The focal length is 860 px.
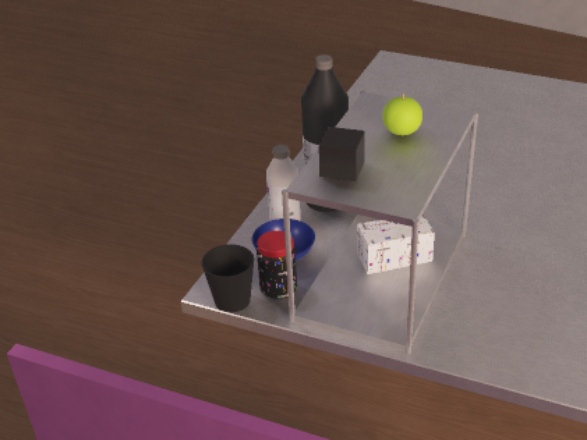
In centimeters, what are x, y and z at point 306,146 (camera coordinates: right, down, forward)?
(2.5, -13.9, 164.7)

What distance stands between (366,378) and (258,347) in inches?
12.95

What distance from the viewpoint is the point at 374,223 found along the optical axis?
154.2 centimetres

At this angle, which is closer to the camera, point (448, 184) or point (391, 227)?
point (391, 227)

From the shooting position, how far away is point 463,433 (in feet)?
7.155

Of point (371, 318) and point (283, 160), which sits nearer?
point (371, 318)

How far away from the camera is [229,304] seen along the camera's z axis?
1.471 m

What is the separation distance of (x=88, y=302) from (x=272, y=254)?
1362mm

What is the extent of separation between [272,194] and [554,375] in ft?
2.026

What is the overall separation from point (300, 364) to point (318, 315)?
3.235 ft

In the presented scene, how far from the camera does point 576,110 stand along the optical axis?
1.994 metres

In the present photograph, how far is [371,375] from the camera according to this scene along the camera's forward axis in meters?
2.360

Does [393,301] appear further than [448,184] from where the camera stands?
No

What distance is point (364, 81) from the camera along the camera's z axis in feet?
7.045

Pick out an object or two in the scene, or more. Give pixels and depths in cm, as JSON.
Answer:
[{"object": "box", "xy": [392, 244], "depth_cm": 150.5}, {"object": "block", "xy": [342, 153], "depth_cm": 129.2}, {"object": "cup", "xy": [230, 287], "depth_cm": 144.1}, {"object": "bottle", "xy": [278, 181], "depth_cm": 161.0}]

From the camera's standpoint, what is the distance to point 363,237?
151.5 cm

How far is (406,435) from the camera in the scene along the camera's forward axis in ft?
7.175

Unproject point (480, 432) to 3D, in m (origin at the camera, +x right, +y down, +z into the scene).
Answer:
(0.483, 0.549, 2.182)
